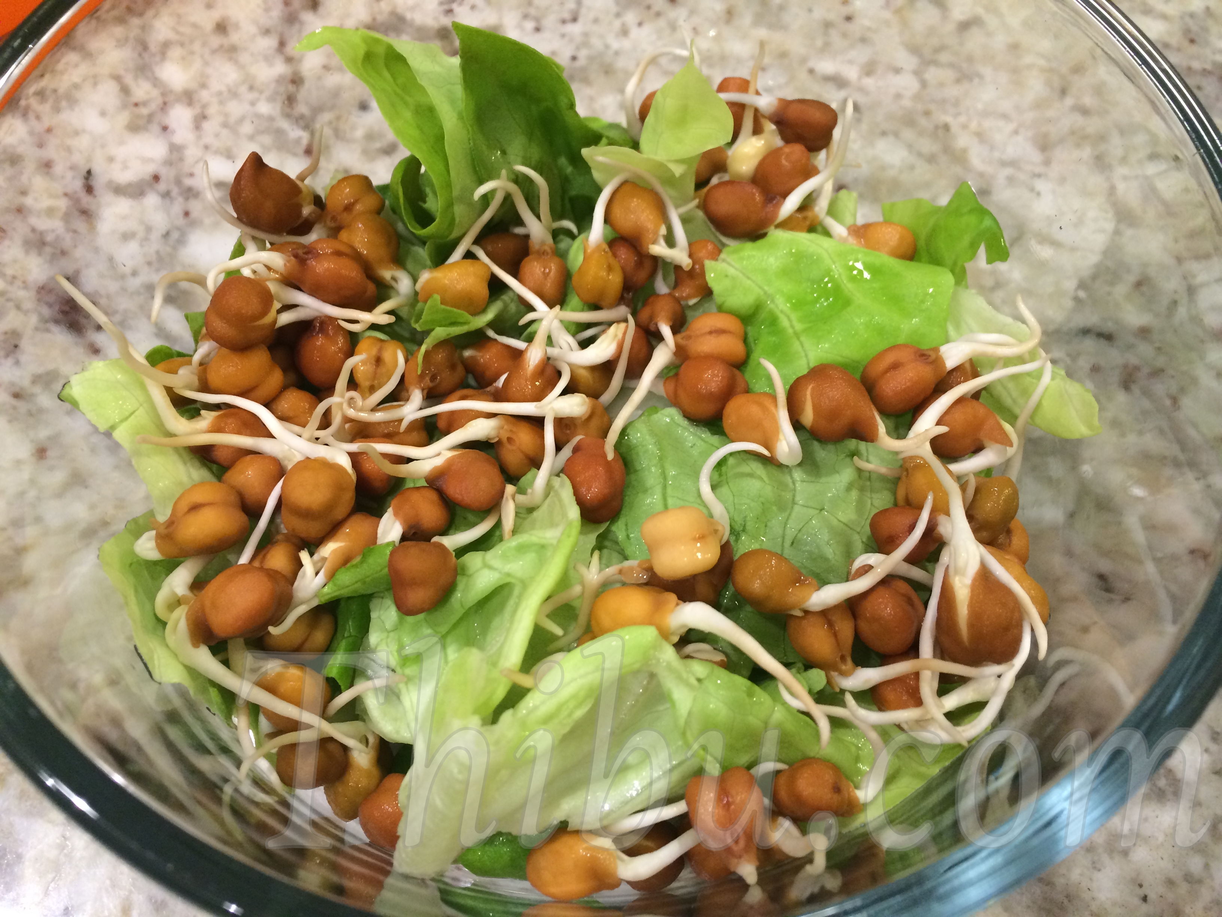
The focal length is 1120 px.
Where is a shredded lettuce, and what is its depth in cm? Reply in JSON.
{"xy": [825, 303], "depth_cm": 14.9}
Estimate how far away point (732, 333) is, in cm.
14.6
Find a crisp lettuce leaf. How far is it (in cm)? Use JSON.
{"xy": [753, 505], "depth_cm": 14.0}
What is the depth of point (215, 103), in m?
0.175
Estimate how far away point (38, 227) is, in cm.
15.4
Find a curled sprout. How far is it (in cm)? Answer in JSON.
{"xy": [708, 483], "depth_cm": 13.6}
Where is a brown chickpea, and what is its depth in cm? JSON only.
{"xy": [987, 615], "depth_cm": 12.6}
